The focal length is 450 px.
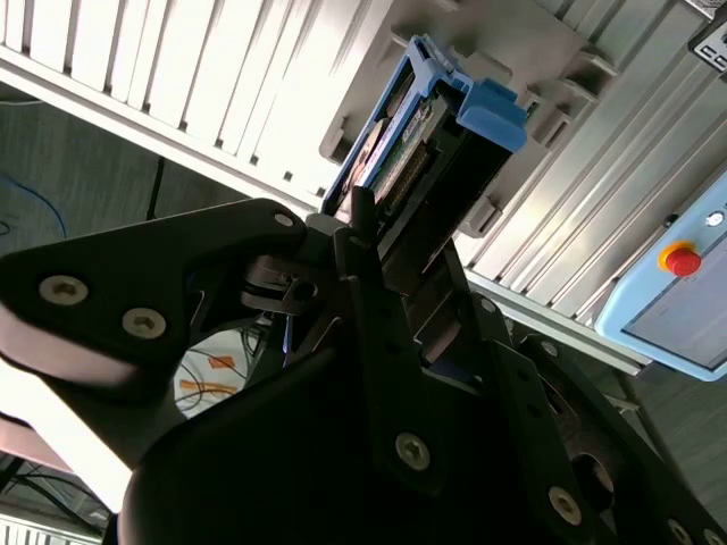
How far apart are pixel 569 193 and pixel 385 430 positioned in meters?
0.485

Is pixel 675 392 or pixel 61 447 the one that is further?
pixel 675 392

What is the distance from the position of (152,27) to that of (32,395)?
17.84 inches

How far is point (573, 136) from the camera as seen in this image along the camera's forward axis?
455 mm

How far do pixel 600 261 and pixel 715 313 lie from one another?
0.493 ft

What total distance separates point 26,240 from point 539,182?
1683mm

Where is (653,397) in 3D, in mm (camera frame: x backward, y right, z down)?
(-1835, 1201, 528)

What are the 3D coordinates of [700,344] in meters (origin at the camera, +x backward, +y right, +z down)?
(-0.555, 0.422, 0.093)

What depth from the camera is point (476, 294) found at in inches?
5.07

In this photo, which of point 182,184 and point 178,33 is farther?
point 182,184

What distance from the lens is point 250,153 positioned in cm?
47.9

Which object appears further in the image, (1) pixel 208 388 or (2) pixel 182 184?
(1) pixel 208 388

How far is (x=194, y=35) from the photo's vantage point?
0.422 m

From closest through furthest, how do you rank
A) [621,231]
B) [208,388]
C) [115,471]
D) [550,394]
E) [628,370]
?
[115,471], [550,394], [621,231], [628,370], [208,388]

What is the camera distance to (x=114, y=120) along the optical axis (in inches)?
18.40

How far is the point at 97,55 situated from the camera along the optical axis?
0.434 metres

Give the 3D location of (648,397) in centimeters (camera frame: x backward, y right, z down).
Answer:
(-183.8, 117.9, 52.9)

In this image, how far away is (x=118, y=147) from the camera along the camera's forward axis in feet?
4.375

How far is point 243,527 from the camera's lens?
0.055 metres

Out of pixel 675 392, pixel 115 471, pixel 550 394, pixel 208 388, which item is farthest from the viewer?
pixel 675 392

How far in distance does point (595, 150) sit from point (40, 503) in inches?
46.59

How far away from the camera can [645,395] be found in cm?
183.1

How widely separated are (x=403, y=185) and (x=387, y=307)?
2.11 inches
